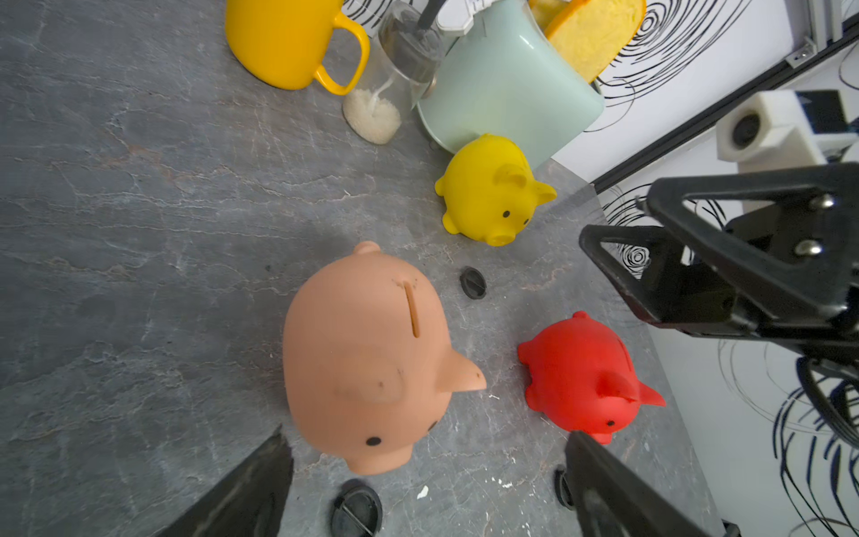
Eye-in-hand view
Direction to move the gripper sideways, away from the yellow piggy bank near (490, 189): left.
Pushing the pale pink piggy bank near (374, 368) to the yellow piggy bank near (490, 189) moves it, in depth from the camera, farther
The way the pale pink piggy bank near (374, 368) must go, vertically in the frame, to land at the yellow piggy bank near (490, 189) is up.
Increasing the gripper's distance from the pale pink piggy bank near (374, 368) requires a lateral move to the right.
